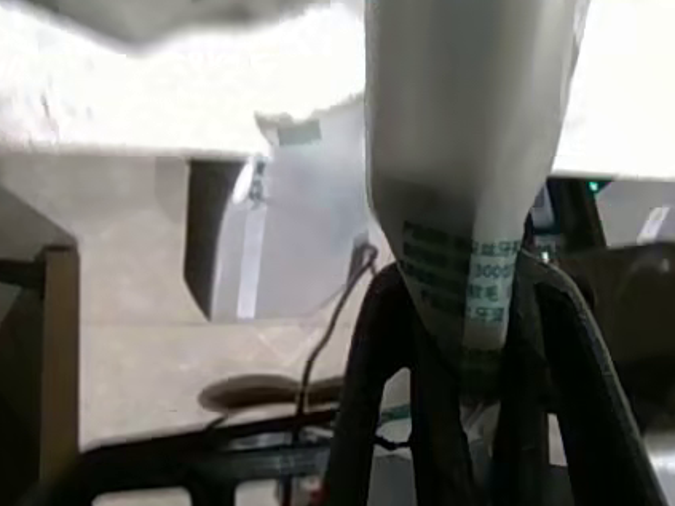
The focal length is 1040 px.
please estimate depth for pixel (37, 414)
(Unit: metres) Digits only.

1.365

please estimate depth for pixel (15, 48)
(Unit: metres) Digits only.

0.220

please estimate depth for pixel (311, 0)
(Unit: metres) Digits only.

0.223

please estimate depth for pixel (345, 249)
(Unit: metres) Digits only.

1.152

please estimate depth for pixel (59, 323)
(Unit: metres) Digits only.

1.350

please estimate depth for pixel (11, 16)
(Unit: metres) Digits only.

0.216

